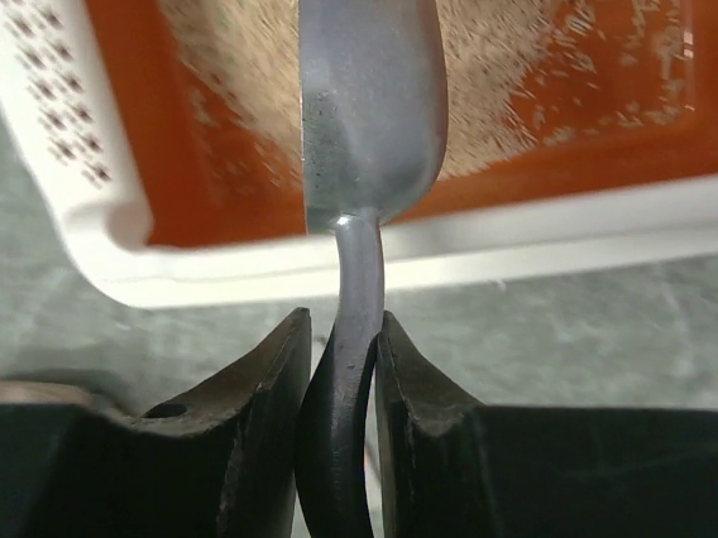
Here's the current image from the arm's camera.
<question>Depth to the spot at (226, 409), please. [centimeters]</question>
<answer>approx. 7.5 cm</answer>
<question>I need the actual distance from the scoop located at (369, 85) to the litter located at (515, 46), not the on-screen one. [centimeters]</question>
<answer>approx. 19.5 cm</answer>
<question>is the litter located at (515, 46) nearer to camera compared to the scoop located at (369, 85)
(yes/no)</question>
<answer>no</answer>
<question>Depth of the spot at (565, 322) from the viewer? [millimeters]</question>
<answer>approx. 322 mm</answer>
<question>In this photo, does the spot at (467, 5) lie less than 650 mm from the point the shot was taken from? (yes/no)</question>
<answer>yes</answer>
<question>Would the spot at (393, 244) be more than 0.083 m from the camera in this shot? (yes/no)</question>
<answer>yes</answer>
